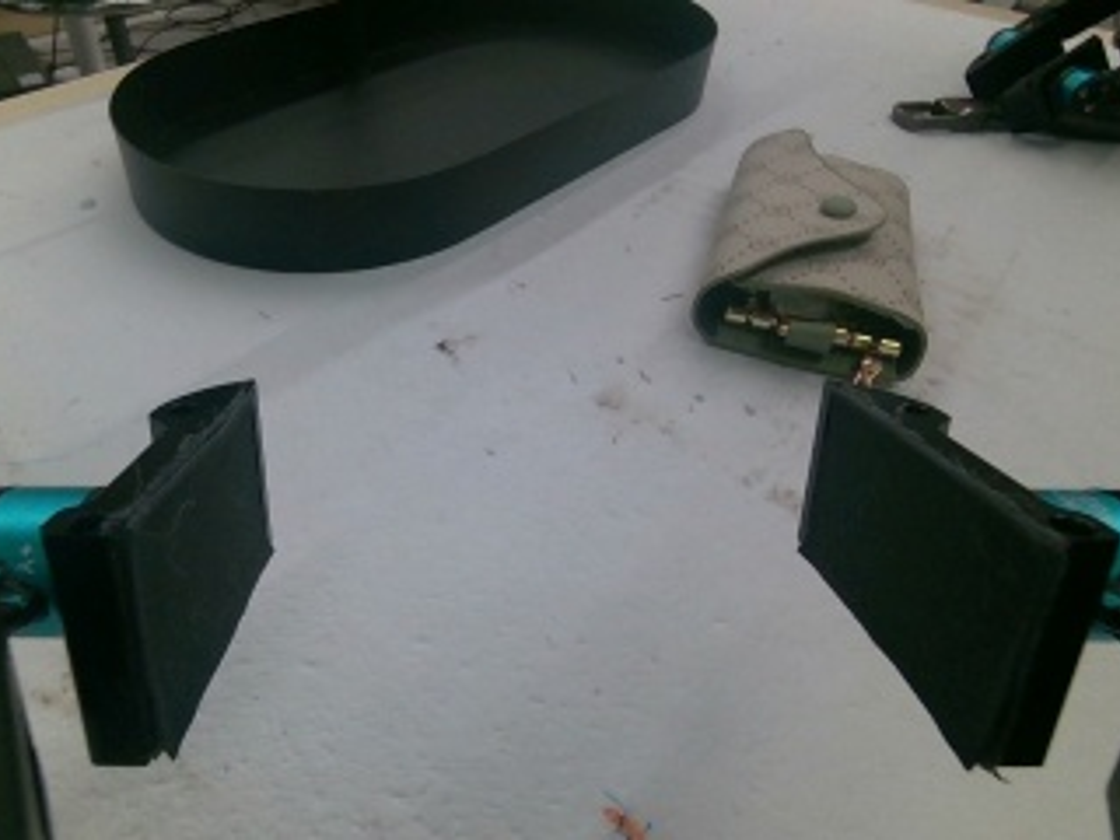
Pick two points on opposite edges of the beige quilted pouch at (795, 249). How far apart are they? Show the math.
Actual size ≈ 5.8 cm
Edges: (721, 227), (916, 285)
Apparent size = sqrt((916 - 721)^2 + (285 - 227)^2) = 203 px
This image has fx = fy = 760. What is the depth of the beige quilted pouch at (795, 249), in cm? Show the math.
Depth = focal length * actual size / apparent size = 760 * 5.8 / 203 = 21.7 cm
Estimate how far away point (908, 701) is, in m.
0.151
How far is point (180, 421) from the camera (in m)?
0.091
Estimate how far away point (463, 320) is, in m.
0.237
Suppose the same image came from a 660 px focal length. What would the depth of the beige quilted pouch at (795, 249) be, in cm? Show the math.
Depth = focal length * actual size / apparent size = 660 * 5.8 / 203 = 18.9 cm
